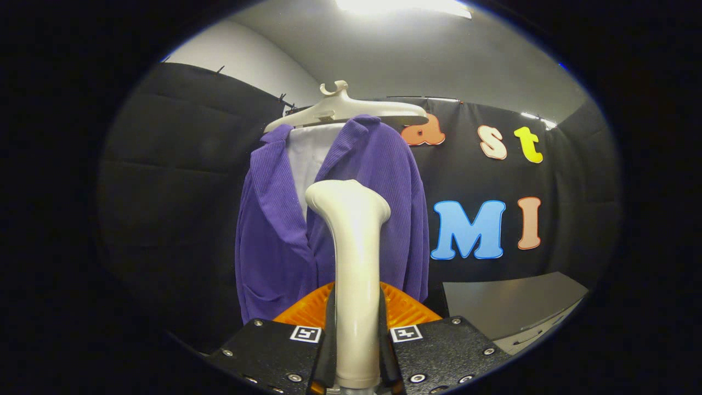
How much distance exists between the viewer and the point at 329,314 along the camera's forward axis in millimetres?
88

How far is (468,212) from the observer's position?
2.344 ft

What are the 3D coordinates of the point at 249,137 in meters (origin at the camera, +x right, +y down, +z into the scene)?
(-0.618, -0.440, 0.835)

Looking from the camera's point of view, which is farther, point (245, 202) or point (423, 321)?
point (245, 202)

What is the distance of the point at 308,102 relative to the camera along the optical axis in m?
2.099

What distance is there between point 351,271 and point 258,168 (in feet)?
0.840

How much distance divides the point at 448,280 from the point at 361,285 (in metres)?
0.783

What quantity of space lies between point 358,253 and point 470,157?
903 millimetres

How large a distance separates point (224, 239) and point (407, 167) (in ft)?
2.845

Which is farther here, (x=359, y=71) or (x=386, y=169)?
(x=359, y=71)

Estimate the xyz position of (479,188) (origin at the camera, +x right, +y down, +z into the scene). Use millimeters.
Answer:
(584, -89, 714)

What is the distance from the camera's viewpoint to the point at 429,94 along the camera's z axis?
90.81 inches

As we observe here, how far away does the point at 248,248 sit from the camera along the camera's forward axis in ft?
0.995

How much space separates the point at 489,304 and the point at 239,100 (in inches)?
58.93

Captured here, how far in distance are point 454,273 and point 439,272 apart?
7.7 cm

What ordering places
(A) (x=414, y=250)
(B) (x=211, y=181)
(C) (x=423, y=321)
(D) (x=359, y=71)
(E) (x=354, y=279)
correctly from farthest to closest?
(D) (x=359, y=71) > (B) (x=211, y=181) > (A) (x=414, y=250) > (E) (x=354, y=279) > (C) (x=423, y=321)

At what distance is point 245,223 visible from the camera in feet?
1.006

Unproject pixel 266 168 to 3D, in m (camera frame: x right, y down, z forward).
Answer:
(-0.157, -0.071, 0.277)

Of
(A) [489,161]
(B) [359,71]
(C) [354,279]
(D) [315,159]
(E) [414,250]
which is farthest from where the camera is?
(B) [359,71]

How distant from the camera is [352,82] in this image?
231.2 centimetres

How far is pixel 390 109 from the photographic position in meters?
0.292

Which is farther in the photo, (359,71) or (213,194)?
(359,71)

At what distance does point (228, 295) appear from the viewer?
61.9cm
